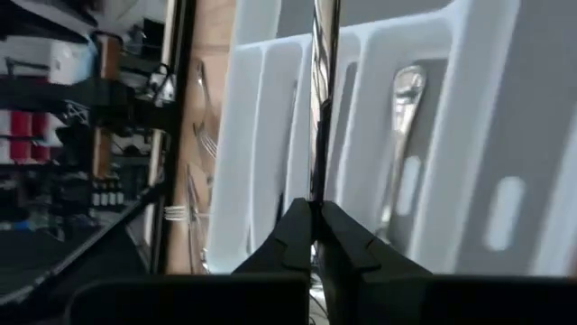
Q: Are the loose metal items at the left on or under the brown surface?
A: On
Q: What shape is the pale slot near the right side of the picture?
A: Oblong with rounded ends
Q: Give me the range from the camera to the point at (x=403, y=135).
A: About 20.6 centimeters from the camera.
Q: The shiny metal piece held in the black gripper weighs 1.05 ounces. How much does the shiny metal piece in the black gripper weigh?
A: It weighs 1.05 ounces.
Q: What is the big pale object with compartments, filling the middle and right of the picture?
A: A cutlery tray
